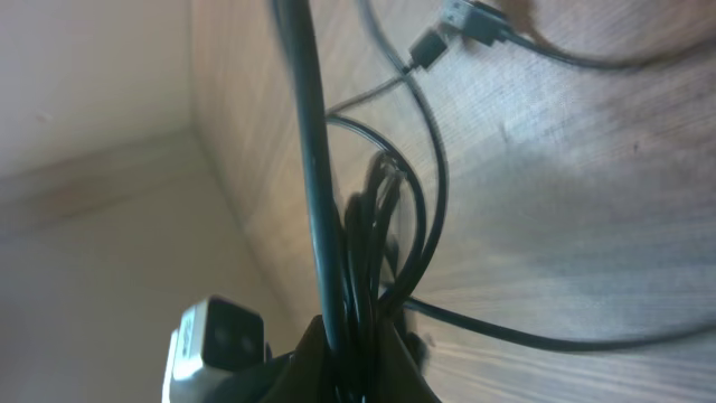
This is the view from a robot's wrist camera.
* **the spot at (154, 62) depth value:** 59.8cm
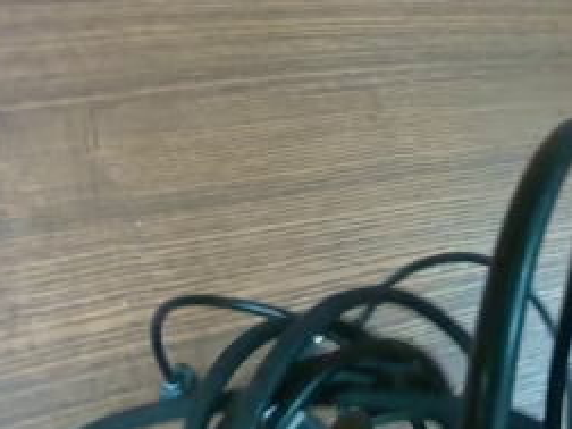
* **the spot at (57, 146) depth value:** 31.0cm
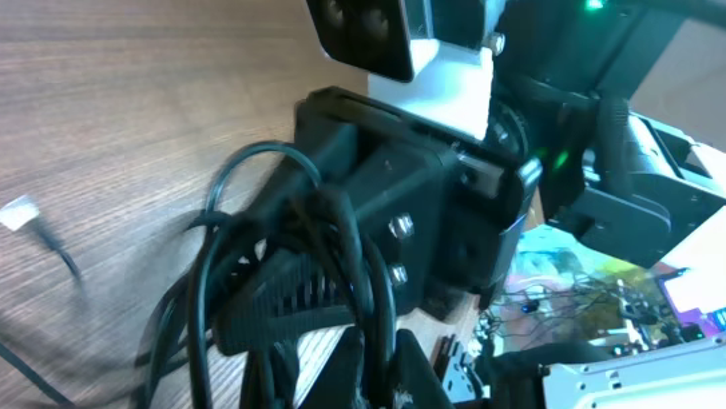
* **the spot at (618, 39) depth value:** 16.9cm
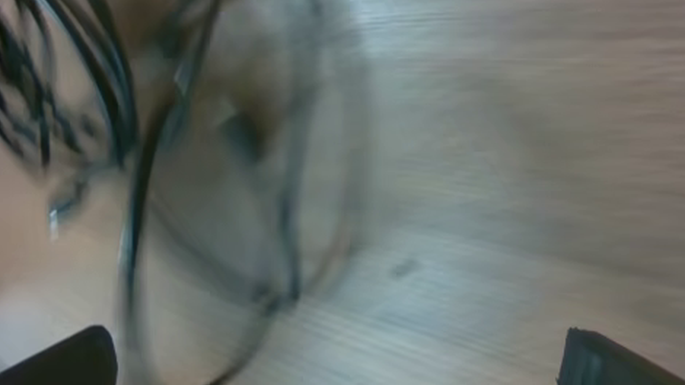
* **the spot at (653, 359) depth value:** 13.4cm
